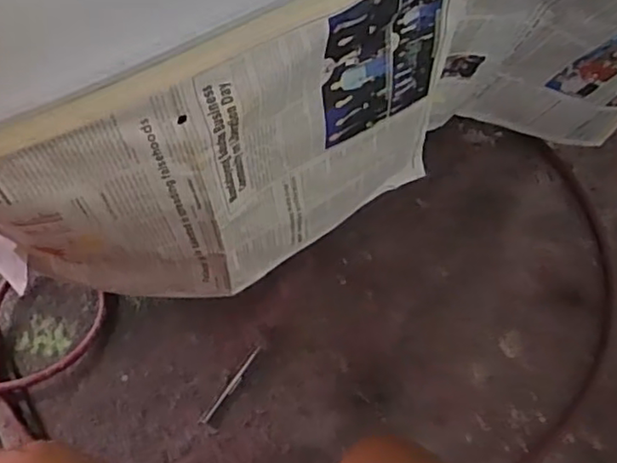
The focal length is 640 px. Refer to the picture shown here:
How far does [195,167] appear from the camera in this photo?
0.50 m

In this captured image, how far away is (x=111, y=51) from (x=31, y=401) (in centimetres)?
61.1

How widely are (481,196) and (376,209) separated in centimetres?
16.4

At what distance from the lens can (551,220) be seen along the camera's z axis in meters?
0.94

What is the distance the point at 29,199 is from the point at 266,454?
508 mm

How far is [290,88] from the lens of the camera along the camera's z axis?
509mm

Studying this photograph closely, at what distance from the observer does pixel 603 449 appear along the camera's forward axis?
0.84 meters

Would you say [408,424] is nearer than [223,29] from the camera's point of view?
No

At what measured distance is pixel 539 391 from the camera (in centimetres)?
85.6

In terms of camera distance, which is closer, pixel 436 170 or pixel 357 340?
pixel 357 340

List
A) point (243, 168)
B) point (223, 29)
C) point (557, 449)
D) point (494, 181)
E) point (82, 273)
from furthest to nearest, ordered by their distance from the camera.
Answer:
point (494, 181) > point (557, 449) > point (82, 273) > point (243, 168) > point (223, 29)

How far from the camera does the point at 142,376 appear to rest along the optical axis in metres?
0.87

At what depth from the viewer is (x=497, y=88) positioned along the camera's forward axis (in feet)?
2.42

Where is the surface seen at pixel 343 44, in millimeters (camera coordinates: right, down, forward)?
(28, -151, 517)

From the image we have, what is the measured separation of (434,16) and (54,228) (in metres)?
0.37

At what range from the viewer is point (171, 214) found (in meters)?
0.54

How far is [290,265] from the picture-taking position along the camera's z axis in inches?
36.11

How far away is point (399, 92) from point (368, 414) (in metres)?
0.44

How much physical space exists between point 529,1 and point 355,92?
0.665 ft

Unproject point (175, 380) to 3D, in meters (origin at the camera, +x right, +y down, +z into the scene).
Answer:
(-0.180, 0.201, 0.865)

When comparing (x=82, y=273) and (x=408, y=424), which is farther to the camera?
(x=408, y=424)

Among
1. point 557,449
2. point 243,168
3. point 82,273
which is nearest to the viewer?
point 243,168

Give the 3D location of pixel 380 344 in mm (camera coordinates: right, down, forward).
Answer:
(100, 156, 883)
